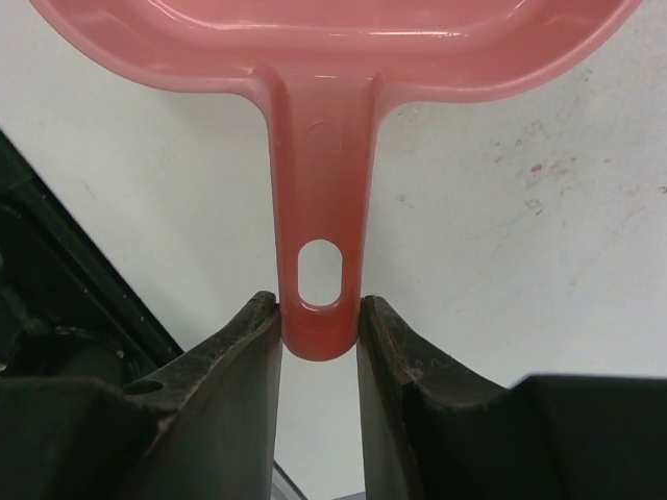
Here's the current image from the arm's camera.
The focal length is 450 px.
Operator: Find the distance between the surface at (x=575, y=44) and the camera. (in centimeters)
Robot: ~9.9 centimeters
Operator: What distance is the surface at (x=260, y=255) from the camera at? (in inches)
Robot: ~9.2 inches
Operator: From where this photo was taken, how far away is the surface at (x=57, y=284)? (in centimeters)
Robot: ~23.0 centimeters
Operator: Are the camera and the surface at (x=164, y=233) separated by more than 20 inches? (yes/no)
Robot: No
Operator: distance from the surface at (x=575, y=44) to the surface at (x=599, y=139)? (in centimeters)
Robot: ~13.6 centimeters
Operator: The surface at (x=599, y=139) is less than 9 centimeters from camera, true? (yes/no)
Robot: No
